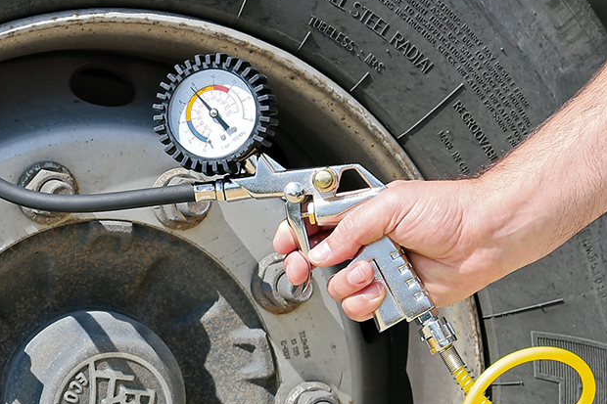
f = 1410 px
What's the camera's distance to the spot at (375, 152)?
I'd estimate 105 centimetres.
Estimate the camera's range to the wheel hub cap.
Roughly 100 centimetres from the viewpoint.
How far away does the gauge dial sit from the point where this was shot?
I'd estimate 96 centimetres.
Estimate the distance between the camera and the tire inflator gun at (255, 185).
The depth is 94 centimetres.
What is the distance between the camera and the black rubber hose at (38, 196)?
Roughly 96 centimetres.
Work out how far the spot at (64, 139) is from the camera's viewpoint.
Roughly 102 centimetres from the viewpoint.
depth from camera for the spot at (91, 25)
Approximately 100 centimetres.
